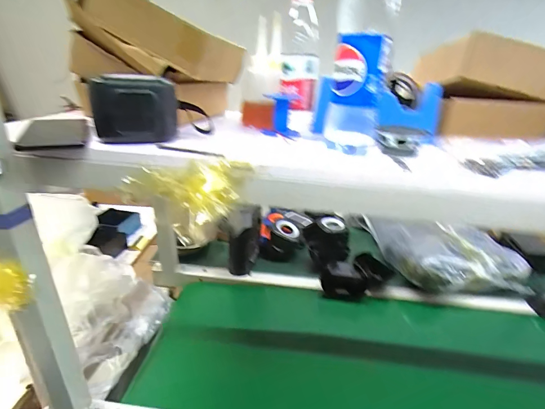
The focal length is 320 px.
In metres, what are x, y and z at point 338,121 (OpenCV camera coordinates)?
(0.084, -0.107, 0.409)

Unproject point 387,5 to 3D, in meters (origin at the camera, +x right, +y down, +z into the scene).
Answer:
(0.120, -0.207, 0.333)

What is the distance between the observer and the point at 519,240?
1034 mm

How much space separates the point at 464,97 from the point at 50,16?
0.669 m

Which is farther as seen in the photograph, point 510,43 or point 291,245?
point 291,245

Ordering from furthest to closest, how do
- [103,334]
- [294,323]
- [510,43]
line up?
[294,323], [103,334], [510,43]

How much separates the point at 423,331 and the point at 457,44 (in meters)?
0.814

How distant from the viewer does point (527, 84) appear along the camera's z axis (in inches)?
19.42

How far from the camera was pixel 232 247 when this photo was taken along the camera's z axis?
3.085 feet

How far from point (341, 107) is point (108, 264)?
0.653 meters

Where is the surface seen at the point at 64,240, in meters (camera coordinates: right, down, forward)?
(-0.512, 0.089, 0.784)

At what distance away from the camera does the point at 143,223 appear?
1.187m

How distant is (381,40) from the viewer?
34.7 centimetres

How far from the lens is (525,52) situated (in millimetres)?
456

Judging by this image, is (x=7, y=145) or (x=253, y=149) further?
(x=253, y=149)

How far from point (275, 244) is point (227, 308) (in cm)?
25.5

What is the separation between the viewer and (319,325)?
92.1cm

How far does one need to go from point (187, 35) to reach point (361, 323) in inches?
33.54

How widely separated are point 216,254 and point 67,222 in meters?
0.444

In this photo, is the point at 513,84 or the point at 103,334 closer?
the point at 513,84

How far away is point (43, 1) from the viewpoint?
0.498 metres

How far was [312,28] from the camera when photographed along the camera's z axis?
56.0 centimetres

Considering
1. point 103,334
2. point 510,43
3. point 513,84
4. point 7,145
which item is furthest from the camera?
point 103,334
